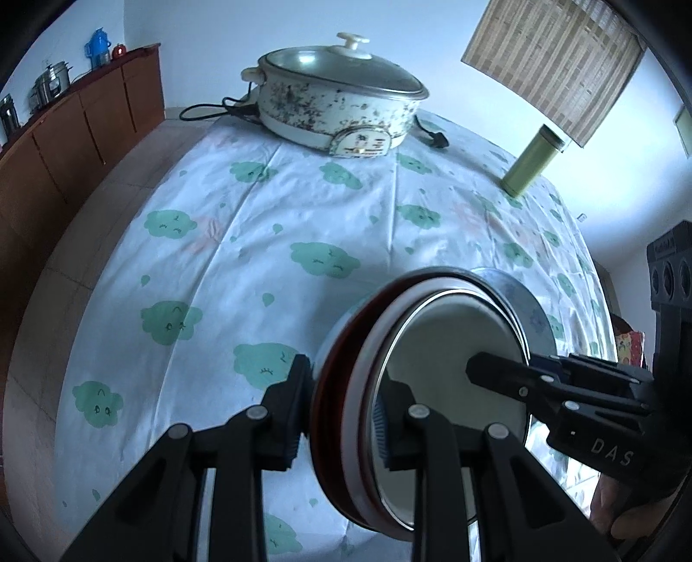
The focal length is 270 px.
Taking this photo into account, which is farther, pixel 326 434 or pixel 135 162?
pixel 135 162

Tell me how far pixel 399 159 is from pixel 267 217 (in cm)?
25.8

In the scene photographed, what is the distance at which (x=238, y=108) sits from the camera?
340 mm

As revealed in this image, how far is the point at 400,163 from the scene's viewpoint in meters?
0.392

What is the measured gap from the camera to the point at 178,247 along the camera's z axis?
242 mm

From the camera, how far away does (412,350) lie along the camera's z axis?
12.9cm

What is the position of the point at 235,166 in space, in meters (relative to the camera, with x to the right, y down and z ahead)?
(-0.142, -0.178, 0.312)

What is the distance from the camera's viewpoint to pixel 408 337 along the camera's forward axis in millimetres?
125

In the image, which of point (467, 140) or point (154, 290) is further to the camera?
point (467, 140)

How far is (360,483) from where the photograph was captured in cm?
7.0

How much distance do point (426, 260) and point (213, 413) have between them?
0.915 feet

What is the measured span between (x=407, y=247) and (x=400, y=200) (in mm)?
83

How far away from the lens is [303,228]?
0.940 ft

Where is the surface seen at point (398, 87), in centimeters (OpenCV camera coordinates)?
(8.7, -30.5, 29.0)

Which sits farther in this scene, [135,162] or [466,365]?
[135,162]

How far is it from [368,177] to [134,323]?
13.68 inches

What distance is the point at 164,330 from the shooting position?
0.204m

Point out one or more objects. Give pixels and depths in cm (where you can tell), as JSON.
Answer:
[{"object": "cooker", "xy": [341, 108], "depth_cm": 28.3}, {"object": "flask", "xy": [534, 159], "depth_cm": 37.3}, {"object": "sideboard", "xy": [65, 143]}]
